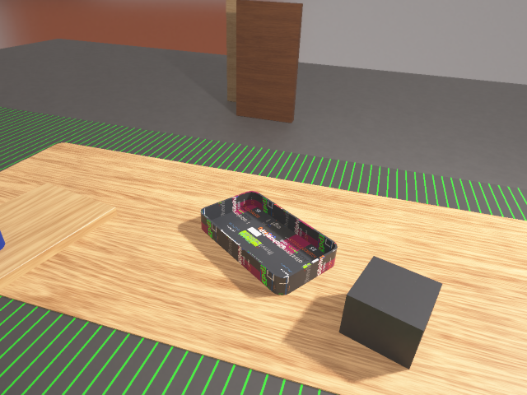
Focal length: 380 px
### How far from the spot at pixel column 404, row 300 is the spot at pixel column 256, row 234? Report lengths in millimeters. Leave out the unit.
161

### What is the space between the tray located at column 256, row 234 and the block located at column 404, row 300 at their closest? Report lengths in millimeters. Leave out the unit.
37

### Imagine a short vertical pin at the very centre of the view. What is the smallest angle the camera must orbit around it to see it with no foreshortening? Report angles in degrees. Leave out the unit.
31

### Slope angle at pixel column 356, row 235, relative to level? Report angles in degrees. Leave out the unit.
0

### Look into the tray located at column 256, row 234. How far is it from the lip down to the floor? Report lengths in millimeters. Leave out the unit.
17

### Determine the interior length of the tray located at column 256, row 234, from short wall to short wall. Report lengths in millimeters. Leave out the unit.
123

